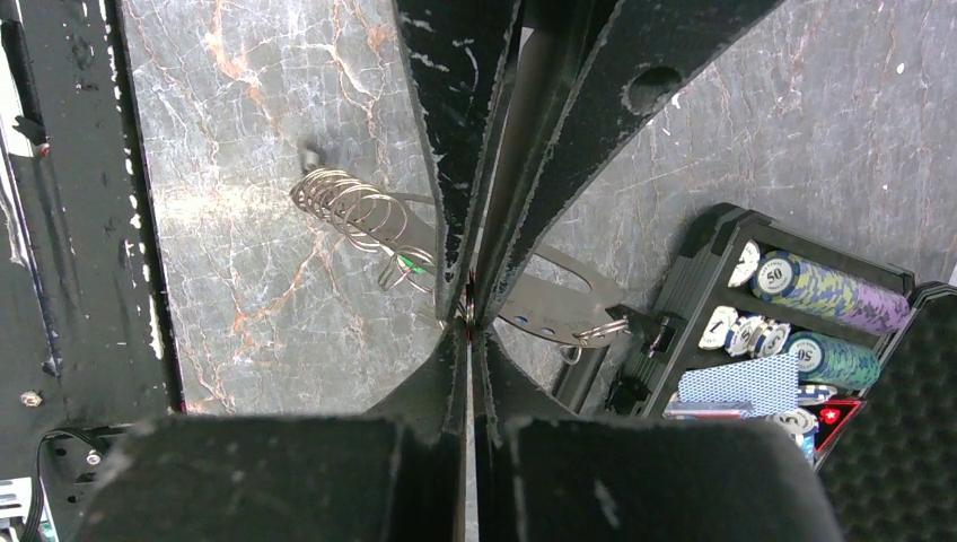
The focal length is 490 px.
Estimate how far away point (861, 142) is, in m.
0.41
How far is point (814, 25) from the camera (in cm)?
35.9
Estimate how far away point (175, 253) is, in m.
0.31
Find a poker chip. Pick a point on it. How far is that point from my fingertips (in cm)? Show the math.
Where the fingertips would meet: pixel (470, 327), depth ≈ 15.0 cm
Poker chip: pixel (726, 315), depth ≈ 37.3 cm
Forward = object depth − fingertip depth = 37.3 − 15.0 = 22.3 cm
Right of the fingertips ≈ 19.3 cm
Down from the fingertips ≈ 1.6 cm
Straight-line distance = √(forward² + right² + down²) = √(22.3² + 19.3² + 1.6²) = 29.5 cm
